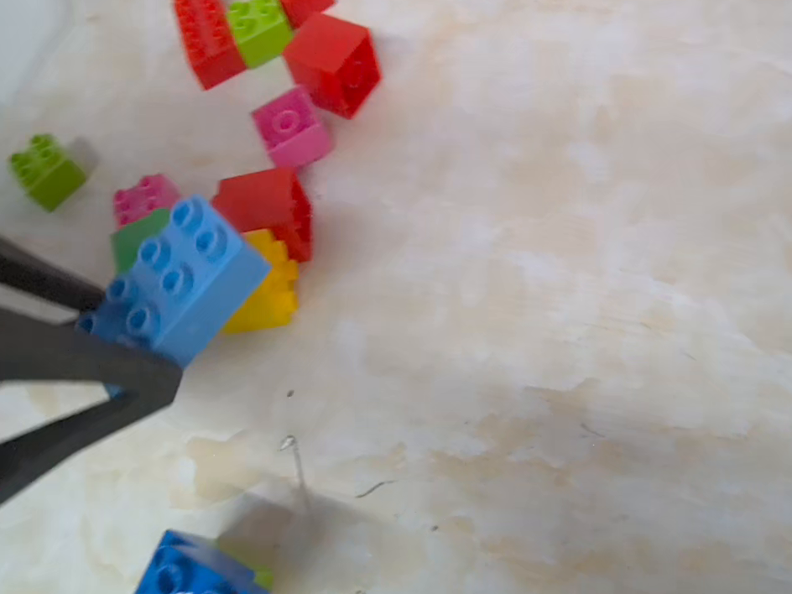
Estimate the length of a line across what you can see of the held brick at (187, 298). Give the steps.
Actual size ≈ 3.6 cm
Opposite edges: (136, 255), (222, 328)
Size in the image = √((222 − 136)² + (328 − 255)²) = 113 px
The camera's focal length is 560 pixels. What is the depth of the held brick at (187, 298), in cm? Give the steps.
Distance from the camera = focal length × actual size ÷ size in the image = 560 × 3.6 ÷ 113 = 17.8 cm
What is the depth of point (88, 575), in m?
0.247
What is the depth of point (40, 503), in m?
0.268
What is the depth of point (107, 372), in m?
0.166
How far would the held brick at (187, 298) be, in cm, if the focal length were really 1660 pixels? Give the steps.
Distance from the camera = focal length × actual size ÷ size in the image = 1660 × 3.6 ÷ 113 = 52.9 cm
